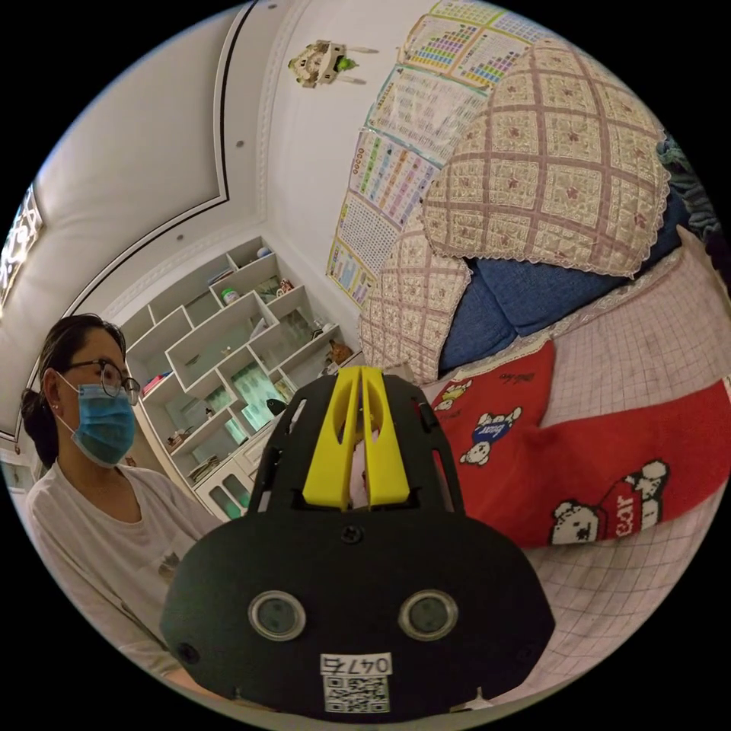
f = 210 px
depth of the spot at pixel <181, 345>
I need it in feet. Tell me briefly.

Depth: 6.0 feet.

depth of the spot at pixel <221, 368>
I need it in feet. Tell me briefly.

Depth: 6.2 feet.

depth of the spot at pixel <271, 288>
I need it in feet. Tell me briefly.

Depth: 8.9 feet.

depth of the spot at pixel <225, 289>
I need it in feet. Tell me briefly.

Depth: 6.8 feet.

depth of the spot at pixel <263, 197>
I need it in feet. Tell me briefly.

Depth: 6.7 feet.

depth of the spot at pixel <244, 399>
I need it in feet. Tell me briefly.

Depth: 7.2 feet.

The spot at pixel <225, 289> to the spot at pixel <271, 288>, how far in feet? Answer in a sentence.

It comes to 2.4 feet.

